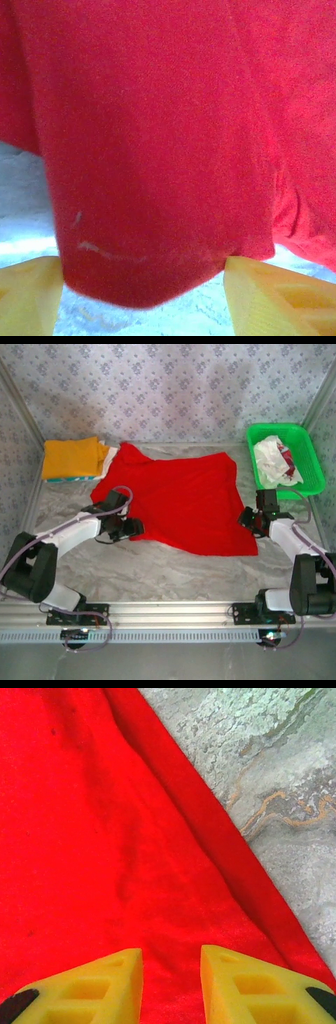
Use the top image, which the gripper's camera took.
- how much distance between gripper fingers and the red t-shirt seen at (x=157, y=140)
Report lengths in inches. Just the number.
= 1.8
